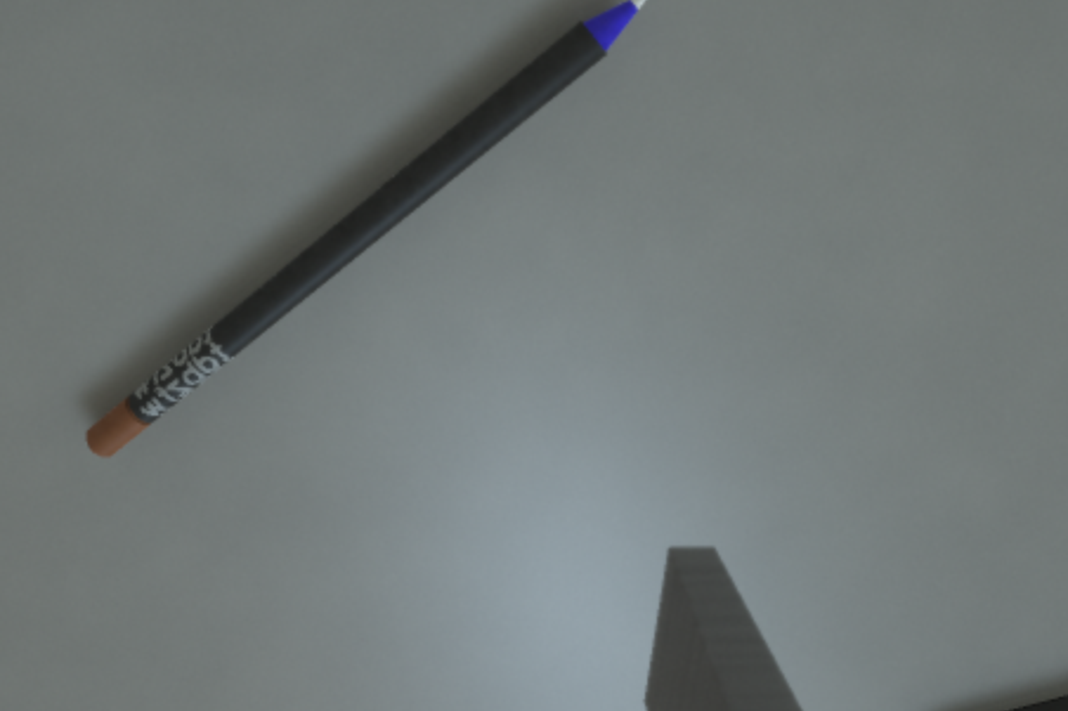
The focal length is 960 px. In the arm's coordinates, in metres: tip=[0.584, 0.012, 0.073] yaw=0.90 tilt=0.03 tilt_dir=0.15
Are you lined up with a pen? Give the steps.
Pen: pixel (365, 223)
Where the gripper would land: (329, 180)
Gap right in the picture ≈ 0.007 m
Gap up in the picture ≈ -0.006 m
Picture right, in the arm's axes = (cos(yaw), sin(yaw)) = (cos(0.90), sin(0.90)) = (0.622, 0.783)
Picture up, in the arm's axes = (-sin(yaw), cos(yaw)) = (-0.783, 0.622)
Move = gap right × picture right + gap up × picture up = 0.007 × (0.622, 0.783) + (-0.006) × (-0.783, 0.622) = (0.009, 0.002) m
New position = tip + move = (0.584, 0.012) + (0.009, 0.002) = (0.593, 0.014) m
Length of the move = √(0.009² + 0.002²) = 0.009 m
Lined up (within 0.02 m)? 0.009 < 0.02, so yes
